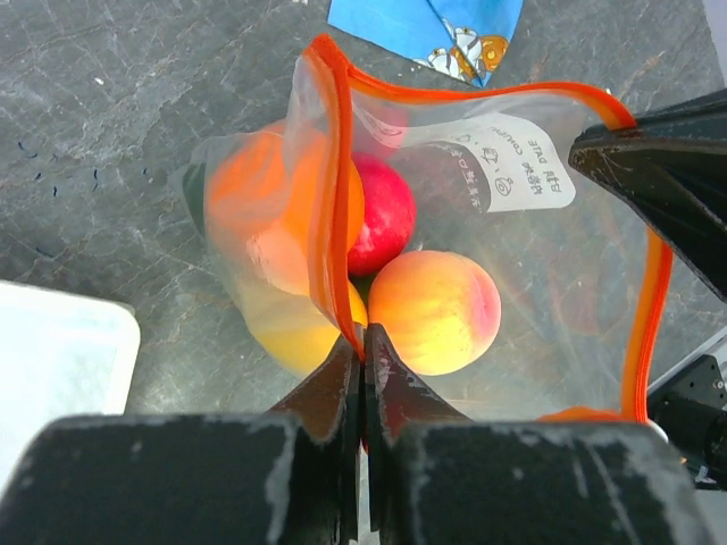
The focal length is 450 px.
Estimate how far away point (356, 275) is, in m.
0.277
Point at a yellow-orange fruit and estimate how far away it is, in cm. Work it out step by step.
Pixel: (435, 301)
Endpoints: (395, 259), (478, 356)
Span in pixels = √((478 - 395)² + (356 - 259)²) = 128 px
Actual span ≈ 7.2 cm
Depth = focal length × actual span / span in pixels = 450 × 7.2 / 128 = 25.3 cm
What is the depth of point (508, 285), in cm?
43.0
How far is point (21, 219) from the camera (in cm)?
29.4
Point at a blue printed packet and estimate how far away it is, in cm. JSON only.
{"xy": [460, 39], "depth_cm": 39.9}
